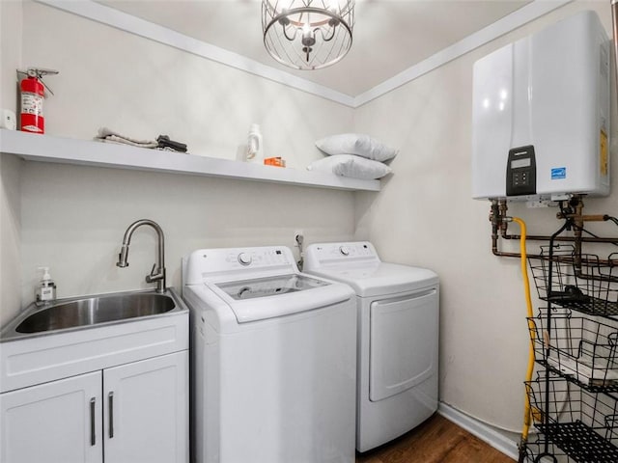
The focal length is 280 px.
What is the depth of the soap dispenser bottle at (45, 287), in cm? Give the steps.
Edges: (47, 267), (44, 302)
True size ≈ 17.6 cm
Apparent size = √((47 − 44)² + (302 − 267)²) = 35 px
Distance = focal length × true size ÷ apparent size = 280 × 17.6 ÷ 35 = 140.8 cm
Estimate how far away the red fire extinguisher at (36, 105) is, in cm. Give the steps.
Edges: (38, 68), (29, 132)
True size ≈ 29.7 cm
Apparent size = √((38 − 29)² + (132 − 68)²) = 65 px
Distance = focal length × true size ÷ apparent size = 280 × 29.7 ÷ 65 = 127.9 cm
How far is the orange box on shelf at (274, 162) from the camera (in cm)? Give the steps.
Edges: (263, 160), (285, 162)
True size ≈ 15.4 cm
Apparent size = √((285 − 263)² + (162 − 160)²) = 22 px
Distance = focal length × true size ÷ apparent size = 280 × 15.4 ÷ 22 = 196.0 cm
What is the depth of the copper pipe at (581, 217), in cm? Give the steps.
Edges: (556, 216), (607, 218)
True size ≈ 22.6 cm
Apparent size = √((607 − 556)² + (218 − 216)²) = 51 px
Distance = focal length × true size ÷ apparent size = 280 × 22.6 ÷ 51 = 124.1 cm
